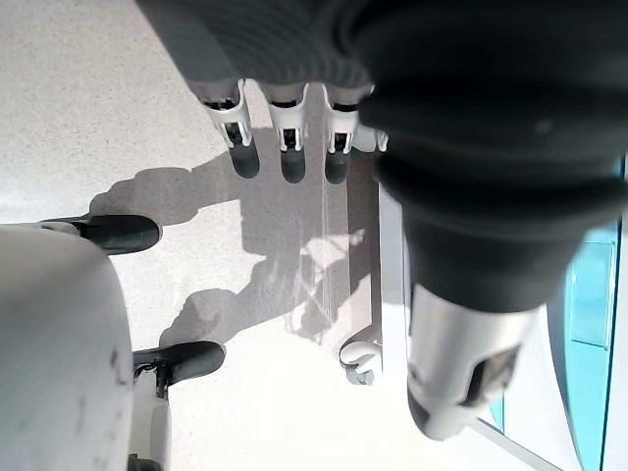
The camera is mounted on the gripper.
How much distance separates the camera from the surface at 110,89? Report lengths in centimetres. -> Its depth is about 53.8 centimetres.
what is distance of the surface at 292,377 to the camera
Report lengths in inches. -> I'd say 29.3 inches.
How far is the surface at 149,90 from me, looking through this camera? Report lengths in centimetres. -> 56.3 centimetres.
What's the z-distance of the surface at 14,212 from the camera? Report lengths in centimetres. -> Looks like 49.7 centimetres.
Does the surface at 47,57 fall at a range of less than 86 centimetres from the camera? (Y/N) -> Y.
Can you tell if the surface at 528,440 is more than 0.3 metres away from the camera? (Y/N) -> Y.
